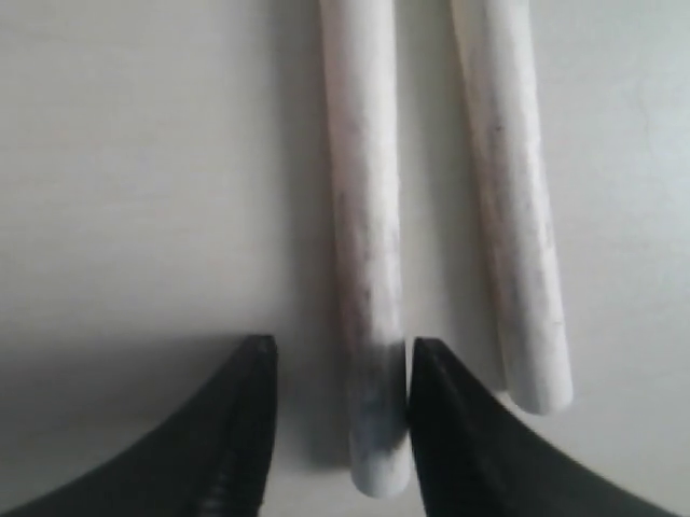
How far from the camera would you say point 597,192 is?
Somewhere near 0.125 m.
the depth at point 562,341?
About 0.128 m.
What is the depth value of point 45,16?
0.096 m.
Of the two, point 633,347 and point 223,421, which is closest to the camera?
Point 223,421, by the look of it.
